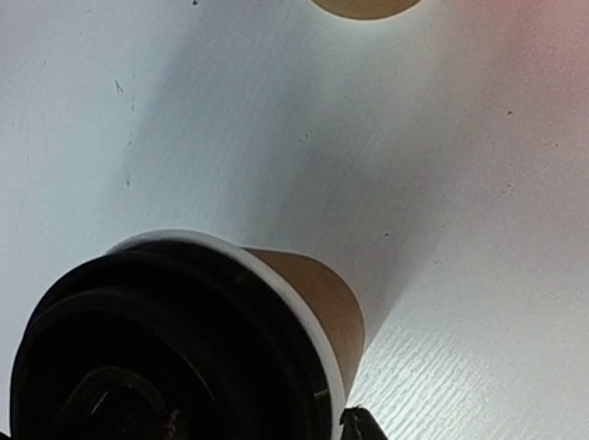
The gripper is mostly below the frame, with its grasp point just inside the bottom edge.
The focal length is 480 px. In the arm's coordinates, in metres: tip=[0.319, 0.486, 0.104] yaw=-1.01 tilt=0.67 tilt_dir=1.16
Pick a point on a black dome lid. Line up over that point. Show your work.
Black dome lid: at (165, 386)
Going straight down, the gripper lands at: (263, 435)
Offset right in the picture ≈ -0.021 m
Offset up in the picture ≈ 0.011 m
Picture right, in the arm's axes = (cos(yaw), sin(yaw)) = (cos(-1.01), sin(-1.01)) = (0.532, -0.847)
Picture up, in the arm's axes = (-sin(yaw), cos(yaw)) = (0.847, 0.532)
Move = offset right × picture right + offset up × picture up = -0.021 × (0.532, -0.847) + 0.011 × (0.847, 0.532) = (-0.002, 0.024) m
Goal = tip + move = (0.319, 0.486) + (-0.002, 0.024) = (0.317, 0.510) m
Distance to move = √((-0.002)² + 0.024²) = 0.024 m
Lined up before the move (within 0.02 m)? 0.024 ≥ 0.02, so no
